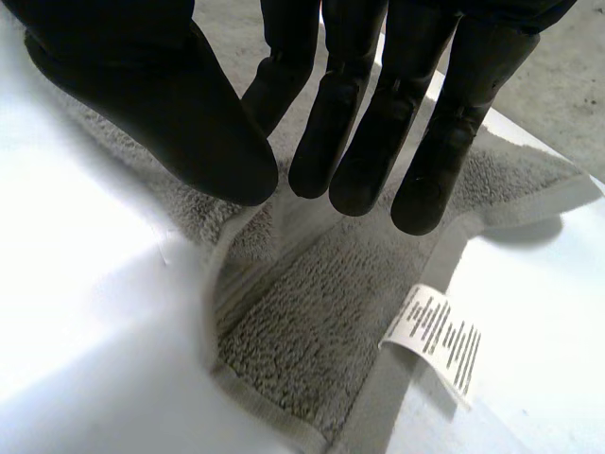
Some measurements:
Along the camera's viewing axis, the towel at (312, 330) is 15 cm out.
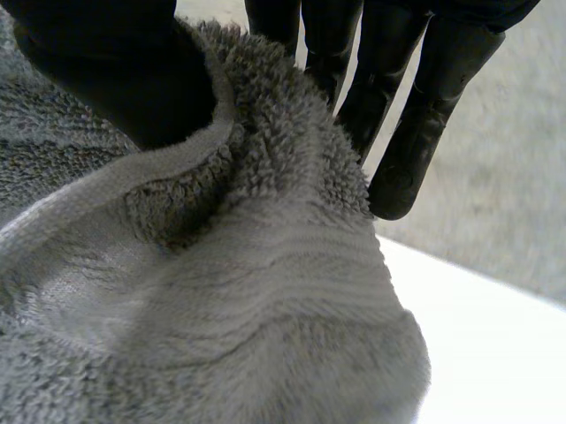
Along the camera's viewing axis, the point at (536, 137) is 53 cm out.
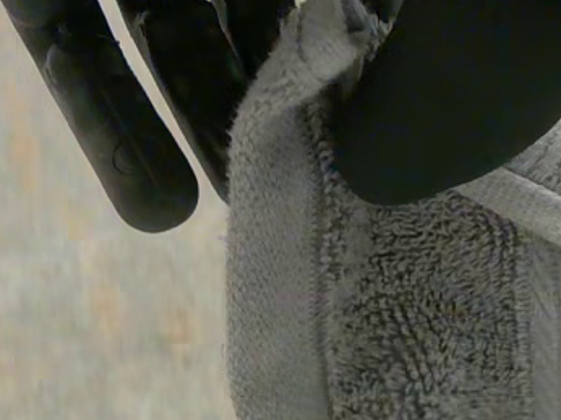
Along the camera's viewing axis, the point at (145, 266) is 57 cm out.
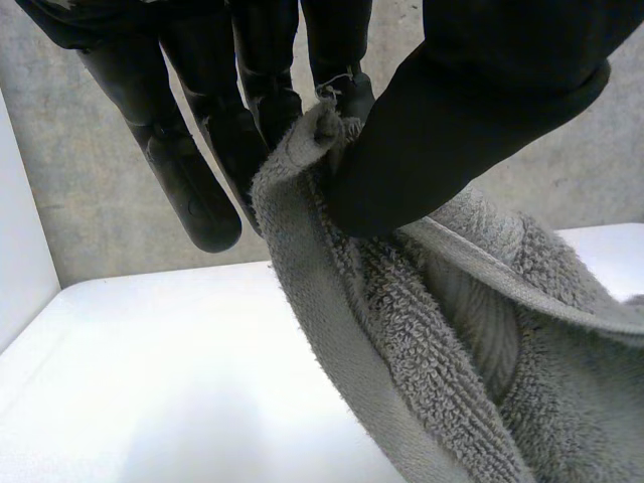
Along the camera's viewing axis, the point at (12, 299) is 55 cm out.
